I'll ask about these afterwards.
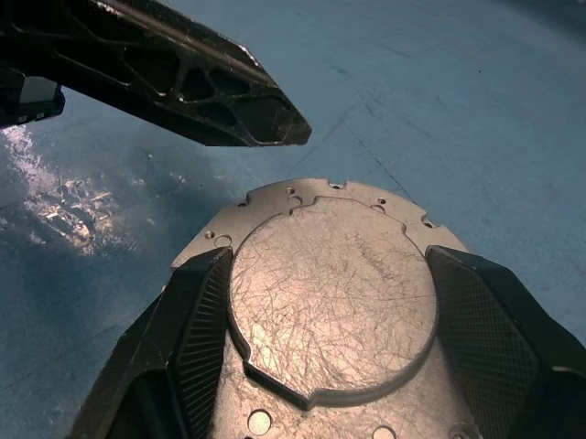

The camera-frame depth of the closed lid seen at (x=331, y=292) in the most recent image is 3.7 inches.
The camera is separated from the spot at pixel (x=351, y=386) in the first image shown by 3.1 inches.
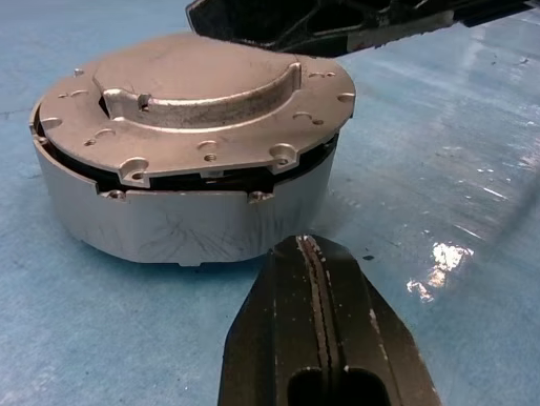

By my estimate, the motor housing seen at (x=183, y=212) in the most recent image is 4.2 inches from the camera.
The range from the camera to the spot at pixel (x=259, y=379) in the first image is 3.2 inches.
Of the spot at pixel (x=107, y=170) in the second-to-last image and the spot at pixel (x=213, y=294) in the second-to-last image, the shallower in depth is the spot at pixel (x=213, y=294) in the second-to-last image.
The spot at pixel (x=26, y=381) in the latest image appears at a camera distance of 3.6 inches.
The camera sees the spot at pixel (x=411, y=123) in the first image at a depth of 9.0 inches.
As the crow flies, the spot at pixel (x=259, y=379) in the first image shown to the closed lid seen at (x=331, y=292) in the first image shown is 1.1 inches.
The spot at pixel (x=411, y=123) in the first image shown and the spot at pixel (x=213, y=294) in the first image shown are 7.5 inches apart.
